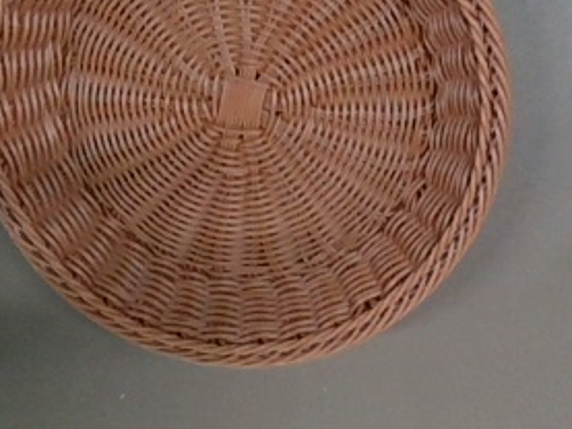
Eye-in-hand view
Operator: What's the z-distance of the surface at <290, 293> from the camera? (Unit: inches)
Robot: 19.2
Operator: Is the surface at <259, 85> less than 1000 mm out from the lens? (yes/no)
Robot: Yes
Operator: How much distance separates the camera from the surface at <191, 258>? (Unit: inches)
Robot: 19.7
